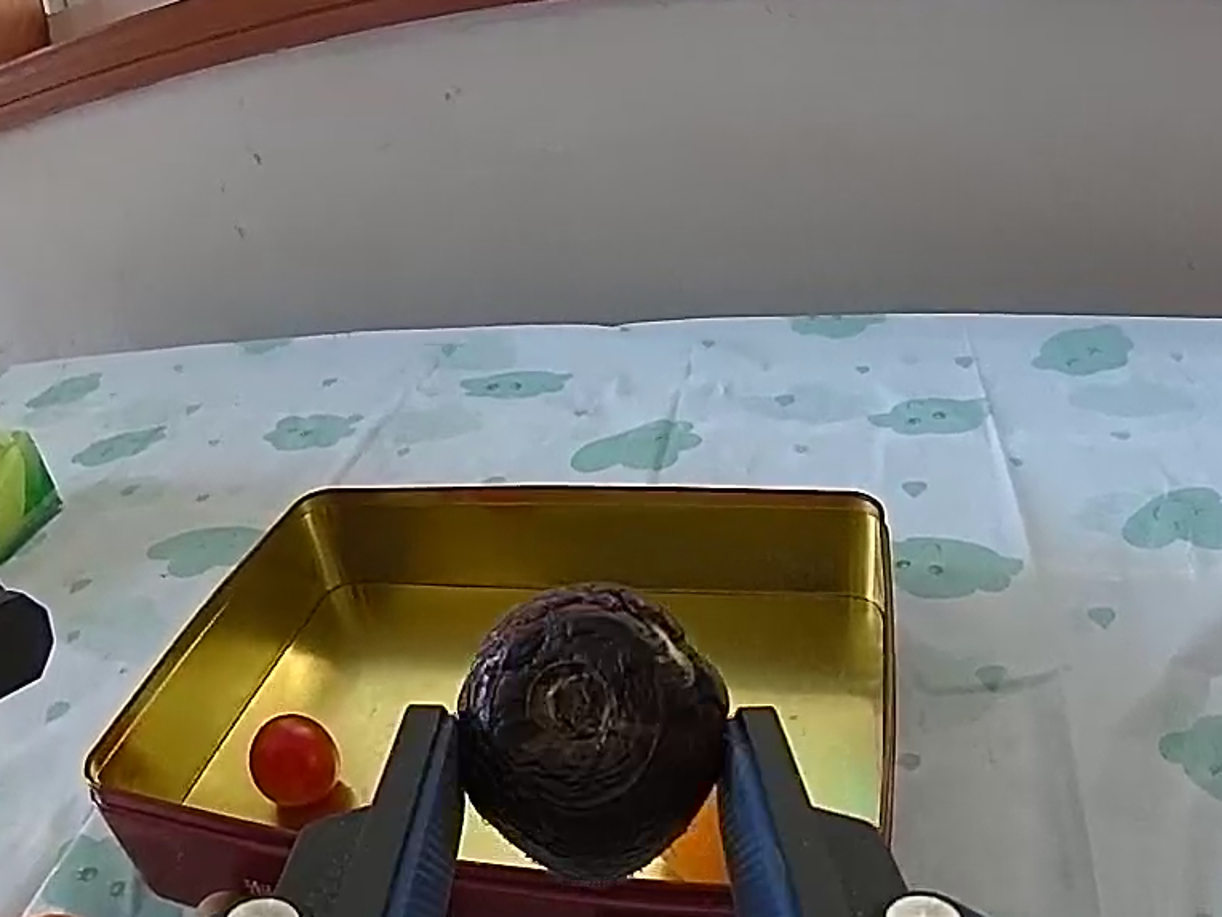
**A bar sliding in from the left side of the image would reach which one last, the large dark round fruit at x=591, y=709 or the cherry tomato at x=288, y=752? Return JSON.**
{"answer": "the large dark round fruit"}

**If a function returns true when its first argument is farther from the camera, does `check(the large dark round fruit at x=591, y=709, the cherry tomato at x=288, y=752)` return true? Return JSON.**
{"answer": "no"}

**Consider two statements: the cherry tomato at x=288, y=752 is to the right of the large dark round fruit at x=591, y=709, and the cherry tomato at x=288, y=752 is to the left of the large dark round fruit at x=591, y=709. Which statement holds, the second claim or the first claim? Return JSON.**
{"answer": "the second claim"}

